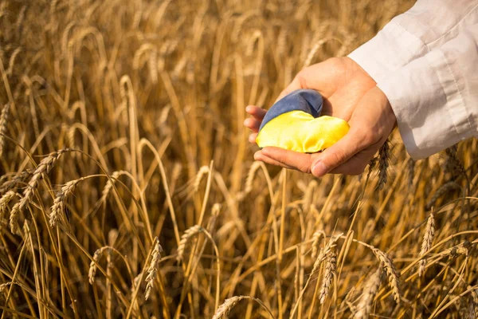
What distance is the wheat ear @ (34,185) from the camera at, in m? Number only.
0.473
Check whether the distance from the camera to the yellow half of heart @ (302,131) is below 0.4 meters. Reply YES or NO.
NO
